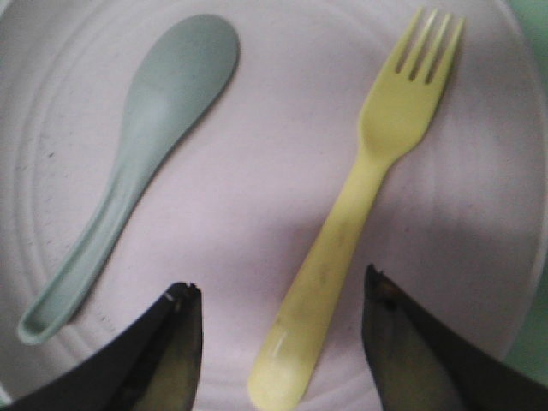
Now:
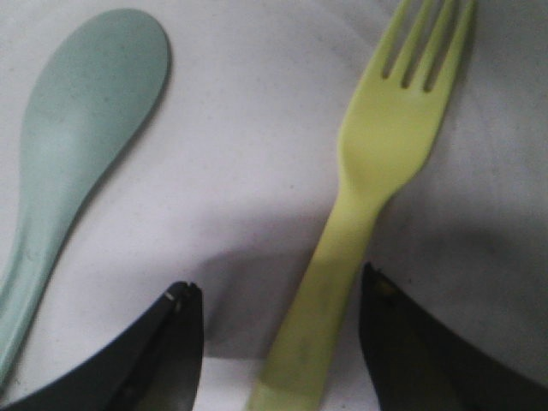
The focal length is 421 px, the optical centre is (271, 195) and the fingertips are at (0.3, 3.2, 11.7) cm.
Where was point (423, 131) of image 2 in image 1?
[423, 112]
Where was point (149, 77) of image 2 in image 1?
[223, 64]
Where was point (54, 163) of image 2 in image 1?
[150, 121]
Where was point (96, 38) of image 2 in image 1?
[189, 32]
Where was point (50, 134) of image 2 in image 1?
[150, 98]
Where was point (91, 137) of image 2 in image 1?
[179, 104]
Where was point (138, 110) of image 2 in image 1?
[213, 87]
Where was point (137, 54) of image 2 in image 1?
[216, 47]
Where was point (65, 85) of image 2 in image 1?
[166, 63]
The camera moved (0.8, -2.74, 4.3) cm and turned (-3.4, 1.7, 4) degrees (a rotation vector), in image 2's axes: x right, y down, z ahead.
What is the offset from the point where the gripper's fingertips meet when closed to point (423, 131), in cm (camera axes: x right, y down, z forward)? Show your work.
Match in image 1: (423, 112)
Lens distortion: small
With the camera's turn undone = (423, 112) rotated by (3.4, -1.7, -4) degrees = (404, 77)
Shift in y = 77 - 131 = -54 px
Pixels from centre = 77 - 195 = -118 px
Depth = (focal length × move down - pixels from centre × move ahead) / shift = (421 × (-2.74) - (-118) × 4.3) / (-54) = (-1153.54 - (-507.4)) / (-54) = -646.14 / (-54) = 12.0 cm
Right of the camera = (x - centre x) × depth / focal length = (423 - 271) × 12.0 / 421 = 4.3 cm
Down from the camera = (y - centre y) × depth / focal length = (131 - 195) × 12.0 / 421 = -1.8 cm
Offset = (right, down, depth) - fingertips = (4.3, -1.8, 12.0) - (0.3, 3.2, 11.7) = (4.0, -5.0, 0.3) cm
Would closing now pinch that exact spot? no
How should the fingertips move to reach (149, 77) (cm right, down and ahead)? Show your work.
Match in image 1: (223, 64)
Lens distortion: small
With the camera's turn undone = (223, 64) rotated by (3.4, -1.7, -4) degrees = (199, 40)
Shift in x = 199 - 149 = 50 px
Pixels from centre = 199 - 271 = -72 px
Depth = (focal length × move right - pixels from centre × move ahead) / shift = (421 × 0.8 - (-72) × 4.3) / 50 = (336.8 - (-309.6)) / 50 = 646.4 / 50 = 12.9 cm
Right of the camera = (x - centre x) × depth / focal length = (149 - 271) × 12.9 / 421 = -3.7 cm
Down from the camera = (y - centre y) × depth / focal length = (77 - 195) × 12.9 / 421 = -3.6 cm
Offset = (right, down, depth) - fingertips = (-3.7, -3.6, 12.9) - (0.3, 3.2, 11.7) = (-4.0, -6.8, 1.2) cm
Would closing now pinch that exact spot? no
